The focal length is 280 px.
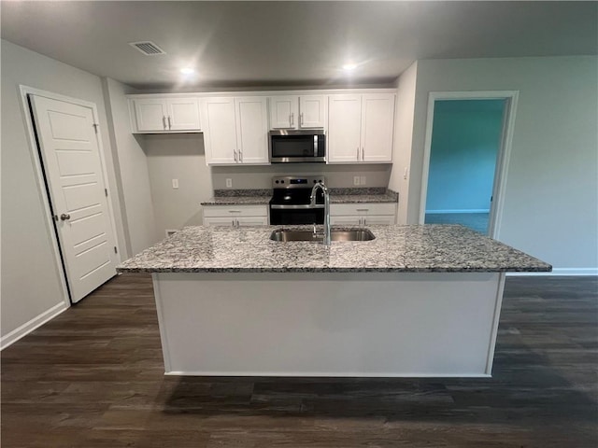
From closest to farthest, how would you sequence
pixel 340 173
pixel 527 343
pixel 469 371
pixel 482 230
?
pixel 469 371, pixel 527 343, pixel 340 173, pixel 482 230

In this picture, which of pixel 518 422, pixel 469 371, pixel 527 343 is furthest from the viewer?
pixel 527 343

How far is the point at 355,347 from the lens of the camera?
1854mm

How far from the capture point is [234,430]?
61.1 inches

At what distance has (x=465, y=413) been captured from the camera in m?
1.63

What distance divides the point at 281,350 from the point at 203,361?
546 millimetres

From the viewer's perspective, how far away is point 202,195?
4.37m

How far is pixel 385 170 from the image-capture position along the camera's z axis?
4.17 meters

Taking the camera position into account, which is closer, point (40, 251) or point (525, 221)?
point (40, 251)

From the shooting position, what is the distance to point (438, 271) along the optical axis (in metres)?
1.49

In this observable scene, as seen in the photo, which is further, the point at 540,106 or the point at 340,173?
the point at 340,173

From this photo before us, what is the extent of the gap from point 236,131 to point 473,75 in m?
2.85

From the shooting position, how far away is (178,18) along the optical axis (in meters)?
1.99

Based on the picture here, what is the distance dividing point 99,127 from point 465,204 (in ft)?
24.6

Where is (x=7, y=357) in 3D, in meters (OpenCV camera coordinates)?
(-2.24, 1.02, 2.17)

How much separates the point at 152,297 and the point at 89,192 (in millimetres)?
1404

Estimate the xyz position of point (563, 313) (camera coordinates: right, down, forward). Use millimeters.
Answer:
(2473, 833, 2631)

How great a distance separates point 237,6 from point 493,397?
9.78 feet

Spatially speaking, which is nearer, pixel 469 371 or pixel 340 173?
pixel 469 371

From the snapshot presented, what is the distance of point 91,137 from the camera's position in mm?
3225

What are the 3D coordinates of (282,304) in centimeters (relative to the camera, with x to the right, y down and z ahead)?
(-10, 51, 179)

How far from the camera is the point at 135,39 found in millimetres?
2352

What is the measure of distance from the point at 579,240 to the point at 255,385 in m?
3.99
